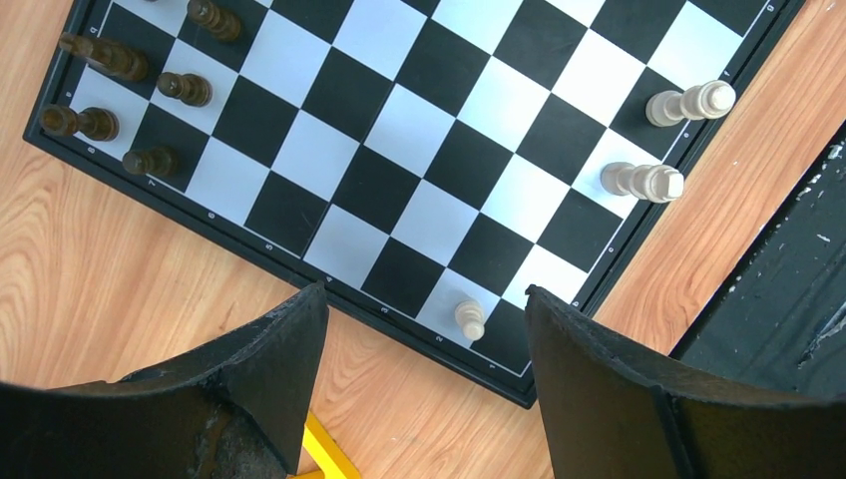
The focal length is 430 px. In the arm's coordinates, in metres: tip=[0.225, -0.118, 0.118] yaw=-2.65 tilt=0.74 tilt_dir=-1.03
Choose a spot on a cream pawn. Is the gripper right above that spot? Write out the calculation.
Cream pawn: pixel (469, 317)
Where the gripper would land: (434, 250)
Offset right in the picture ≈ 0.020 m
Offset up in the picture ≈ -0.033 m
Picture right, in the arm's axes = (cos(yaw), sin(yaw)) = (cos(-2.65), sin(-2.65)) = (-0.882, -0.472)
Picture up, in the arm's axes = (-sin(yaw), cos(yaw)) = (0.472, -0.882)
Move = offset right * picture right + offset up * picture up = 0.020 * (-0.882, -0.472) + (-0.033) * (0.472, -0.882) = (-0.033, 0.020) m
Target = tip + move = (0.225, -0.118) + (-0.033, 0.020) = (0.192, -0.098) m
Distance to move = sqrt((-0.033)^2 + 0.020^2) = 0.039 m
Lined up (within 0.02 m)? 0.039 >= 0.02, so no
